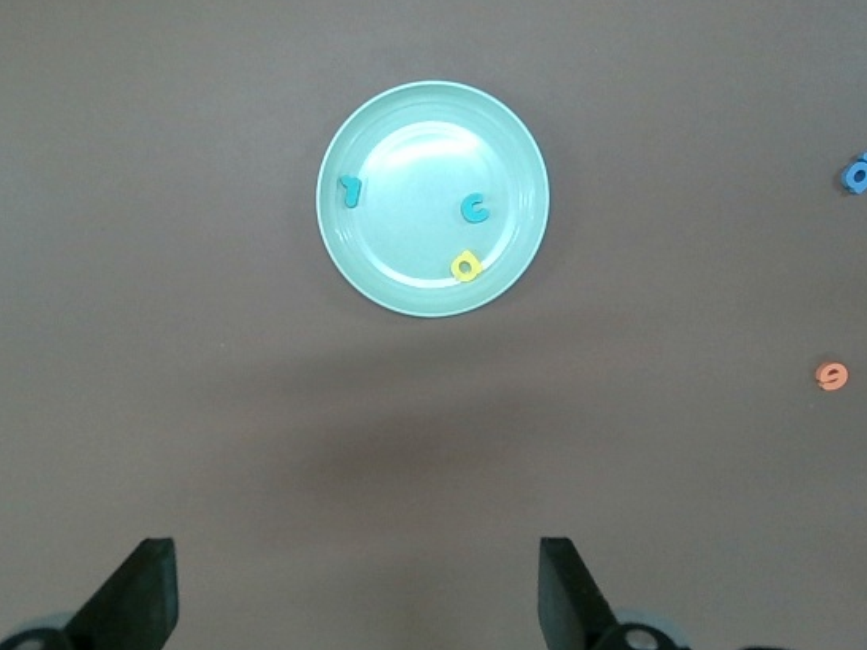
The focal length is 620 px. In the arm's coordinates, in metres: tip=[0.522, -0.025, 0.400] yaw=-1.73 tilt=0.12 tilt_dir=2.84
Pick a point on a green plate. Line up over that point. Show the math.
Green plate: at (434, 183)
Where the gripper would land: (394, 298)
Offset right in the picture ≈ 0.036 m
Offset up in the picture ≈ 0.099 m
Picture right, in the arm's axes = (cos(yaw), sin(yaw)) = (cos(-1.73), sin(-1.73)) = (-0.159, -0.987)
Picture up, in the arm's axes = (-sin(yaw), cos(yaw)) = (0.987, -0.159)
Move = offset right × picture right + offset up × picture up = 0.036 × (-0.159, -0.987) + 0.099 × (0.987, -0.159) = (0.092, -0.051) m
Goal = tip + move = (0.522, -0.025) + (0.092, -0.051) = (0.614, -0.076) m
Length of the move = √(0.092² + (-0.051)²) = 0.105 m
Lined up already (within 0.02 m)? 0.105 ≥ 0.02, so no
